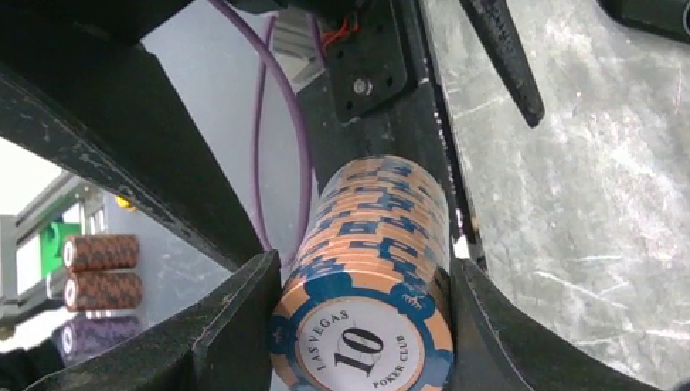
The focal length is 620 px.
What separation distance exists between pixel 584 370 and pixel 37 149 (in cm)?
12.1

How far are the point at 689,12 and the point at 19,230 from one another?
92.7 cm

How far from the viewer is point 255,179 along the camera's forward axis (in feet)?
1.720

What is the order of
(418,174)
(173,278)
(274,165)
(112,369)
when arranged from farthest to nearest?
(173,278) > (274,165) > (418,174) > (112,369)

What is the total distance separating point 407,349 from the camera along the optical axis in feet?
0.425

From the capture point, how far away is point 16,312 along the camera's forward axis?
0.911 metres

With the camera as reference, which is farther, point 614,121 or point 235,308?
point 614,121

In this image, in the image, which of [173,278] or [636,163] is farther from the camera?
[173,278]

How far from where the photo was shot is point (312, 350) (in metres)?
0.134

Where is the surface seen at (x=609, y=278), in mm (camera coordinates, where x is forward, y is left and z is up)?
(300, -133, -42)

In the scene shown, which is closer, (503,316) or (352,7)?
(503,316)

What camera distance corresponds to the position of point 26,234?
0.921 metres

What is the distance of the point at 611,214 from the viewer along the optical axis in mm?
302

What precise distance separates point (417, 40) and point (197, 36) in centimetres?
29.3

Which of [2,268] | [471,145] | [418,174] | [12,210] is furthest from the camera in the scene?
[12,210]

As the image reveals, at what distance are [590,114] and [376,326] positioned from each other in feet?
0.762

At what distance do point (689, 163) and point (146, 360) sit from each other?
10.66 inches

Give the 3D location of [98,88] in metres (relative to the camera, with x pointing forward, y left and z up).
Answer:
(0.151, 0.059, 0.026)

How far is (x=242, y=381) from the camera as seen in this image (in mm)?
109

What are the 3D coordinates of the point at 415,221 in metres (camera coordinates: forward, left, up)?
(0.150, -0.018, -0.006)

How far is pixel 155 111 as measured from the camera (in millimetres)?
167

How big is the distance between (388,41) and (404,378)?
0.312 metres

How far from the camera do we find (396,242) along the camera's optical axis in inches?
5.42
